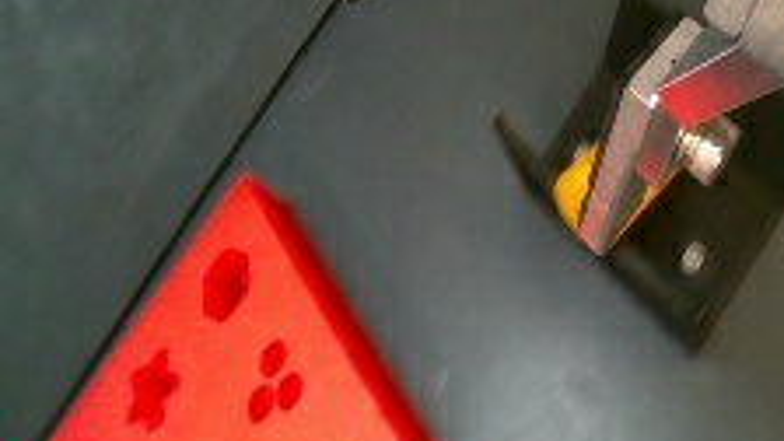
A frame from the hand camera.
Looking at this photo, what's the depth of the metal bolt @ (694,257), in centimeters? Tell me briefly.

Roughly 28.7 cm.

